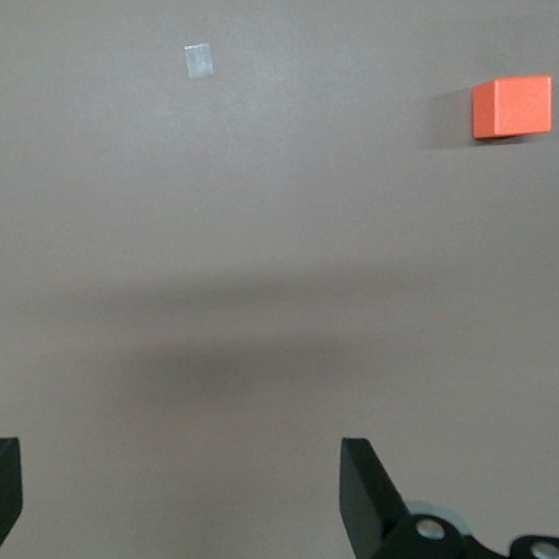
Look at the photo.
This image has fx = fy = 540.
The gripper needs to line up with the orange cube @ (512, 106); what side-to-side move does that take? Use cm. 26.8 centimetres right to line up with the orange cube @ (512, 106).
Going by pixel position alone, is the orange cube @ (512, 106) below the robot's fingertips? No.
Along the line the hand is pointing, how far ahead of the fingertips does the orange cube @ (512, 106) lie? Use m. Roughly 0.321 metres ahead of the tips.
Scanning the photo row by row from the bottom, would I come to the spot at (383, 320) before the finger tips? No.
